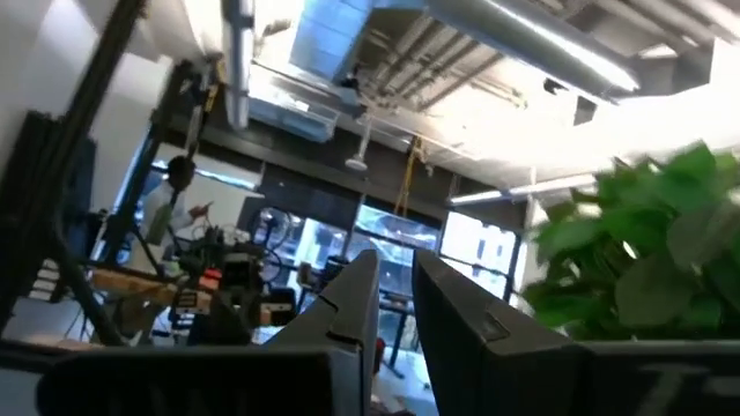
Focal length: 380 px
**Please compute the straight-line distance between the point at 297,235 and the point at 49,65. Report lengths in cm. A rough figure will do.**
295 cm

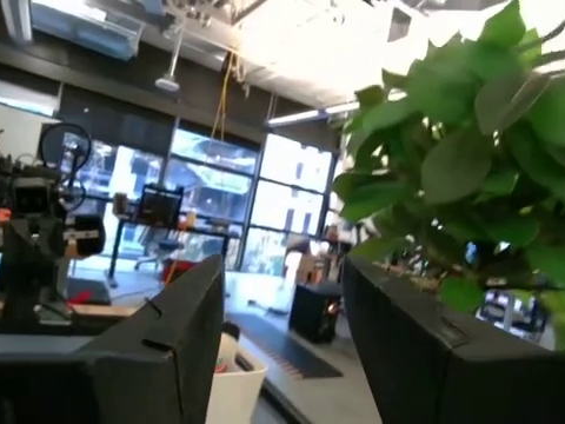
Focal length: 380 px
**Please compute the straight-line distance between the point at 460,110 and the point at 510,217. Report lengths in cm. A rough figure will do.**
6 cm

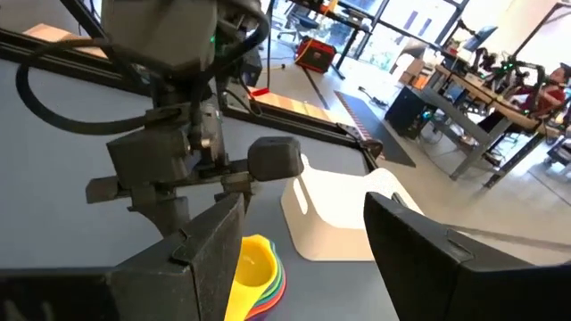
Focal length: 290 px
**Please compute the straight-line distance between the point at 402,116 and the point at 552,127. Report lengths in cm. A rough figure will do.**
137 cm

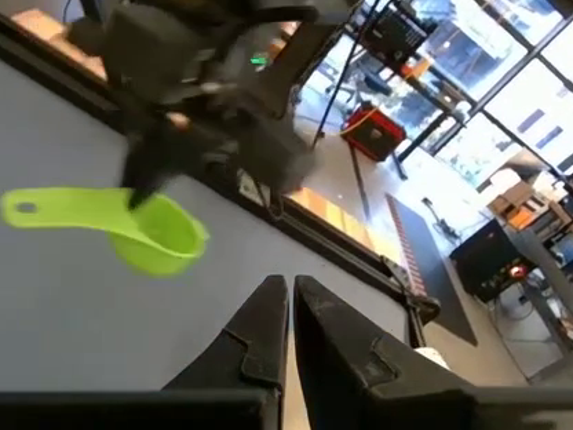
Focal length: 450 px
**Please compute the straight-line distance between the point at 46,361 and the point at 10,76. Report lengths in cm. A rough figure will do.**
37 cm

